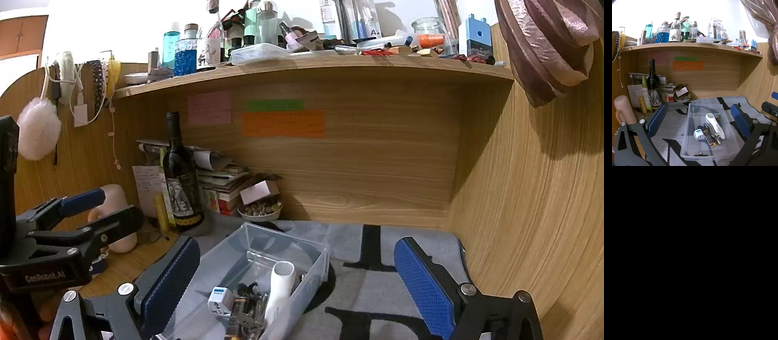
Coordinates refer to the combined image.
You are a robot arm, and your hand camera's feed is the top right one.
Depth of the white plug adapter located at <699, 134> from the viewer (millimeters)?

232 mm.

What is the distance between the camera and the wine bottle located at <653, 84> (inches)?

12.5 in.

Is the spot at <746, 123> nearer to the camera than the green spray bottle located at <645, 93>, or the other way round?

The spot at <746, 123>.

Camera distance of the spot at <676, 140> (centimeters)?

23.2 cm.

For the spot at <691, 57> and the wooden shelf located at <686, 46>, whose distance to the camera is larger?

The spot at <691, 57>.

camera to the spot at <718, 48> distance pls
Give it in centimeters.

28.3 cm.

